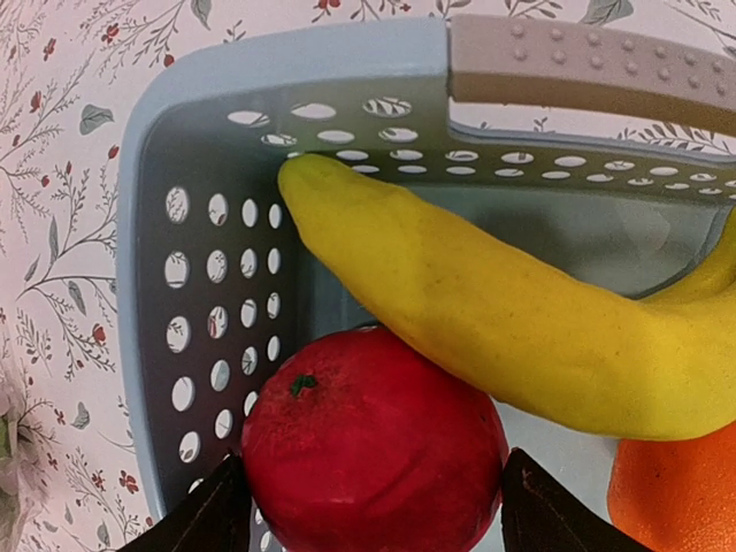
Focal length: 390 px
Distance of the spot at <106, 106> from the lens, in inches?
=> That's 6.5 in.
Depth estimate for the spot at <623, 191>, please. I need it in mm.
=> The camera is 116 mm from the spot at <623, 191>.
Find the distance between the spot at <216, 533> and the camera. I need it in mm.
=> Estimated at 59 mm.
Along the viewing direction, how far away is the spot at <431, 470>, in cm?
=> The spot at <431, 470> sits about 7.2 cm away.
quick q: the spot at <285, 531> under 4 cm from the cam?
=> no
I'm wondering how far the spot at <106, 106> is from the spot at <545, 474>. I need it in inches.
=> Close to 9.6 in.
